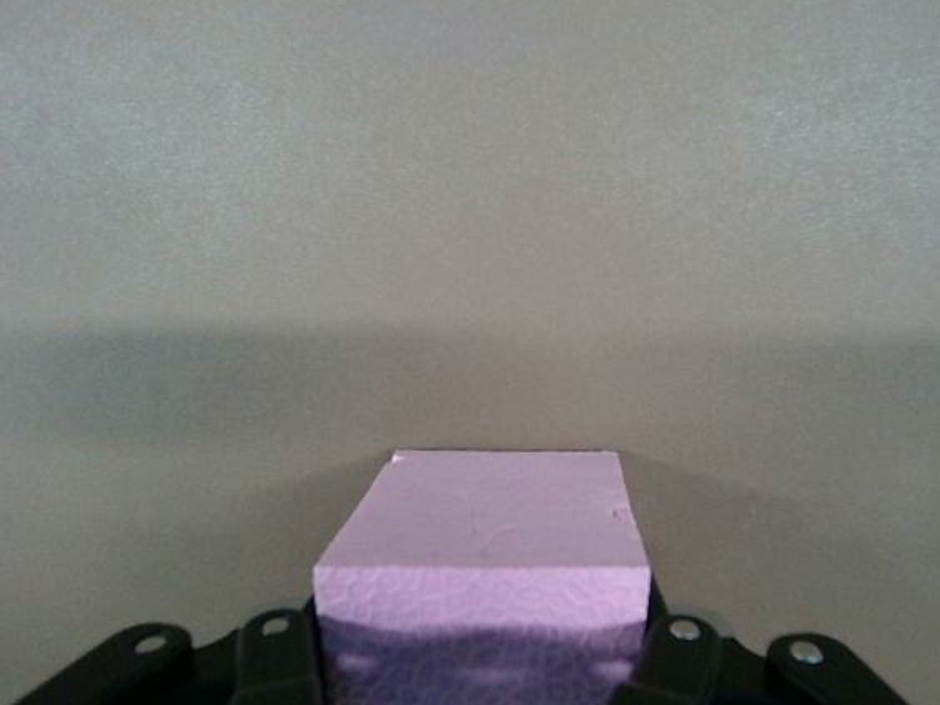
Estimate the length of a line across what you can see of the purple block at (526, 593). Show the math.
Physical size ≈ 5.8 cm
Opposite edges: (315, 593), (648, 593)
Size in pixels = 648 - 315 = 333 px
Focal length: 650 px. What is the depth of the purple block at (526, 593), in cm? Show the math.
Distance from the camera = focal length · physical size / size in pixels = 650 · 5.8 / 333 = 11.3 cm
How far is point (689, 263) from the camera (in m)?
0.167
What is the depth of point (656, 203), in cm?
16.5
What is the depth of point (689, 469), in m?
0.174
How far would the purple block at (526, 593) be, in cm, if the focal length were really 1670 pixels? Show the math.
Distance from the camera = focal length · physical size / size in pixels = 1670 · 5.8 / 333 = 29.1 cm
